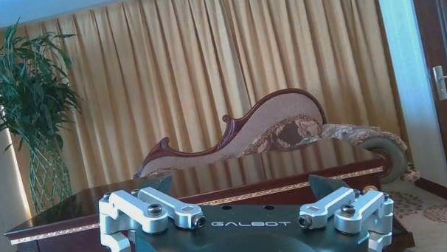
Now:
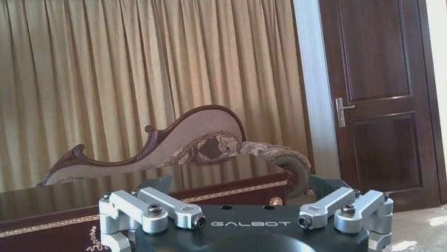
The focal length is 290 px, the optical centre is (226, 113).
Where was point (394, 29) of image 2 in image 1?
out of view
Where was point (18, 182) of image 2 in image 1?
[120, 173]
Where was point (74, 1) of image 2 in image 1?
[147, 4]
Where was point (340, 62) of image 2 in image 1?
[436, 24]
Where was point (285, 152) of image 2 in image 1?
[374, 133]
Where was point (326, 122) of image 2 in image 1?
[421, 96]
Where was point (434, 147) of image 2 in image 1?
out of view
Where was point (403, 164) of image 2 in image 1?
out of view
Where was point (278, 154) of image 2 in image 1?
[366, 136]
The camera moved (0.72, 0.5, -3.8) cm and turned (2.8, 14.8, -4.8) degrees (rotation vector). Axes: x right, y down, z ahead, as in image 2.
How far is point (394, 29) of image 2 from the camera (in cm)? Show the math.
In image 1: out of view, so can't triangulate
Depth ≈ 233.8 cm
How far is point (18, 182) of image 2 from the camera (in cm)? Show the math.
In image 1: (120, 173)
Lens distortion: small
With the camera's turn undone = (120, 173) rotated by (-2.8, -14.8, 4.8) degrees = (15, 184)
Disparity in x = 15 − 18 = -3 px, too small to triangulate
Depth ≈ 268.7 cm
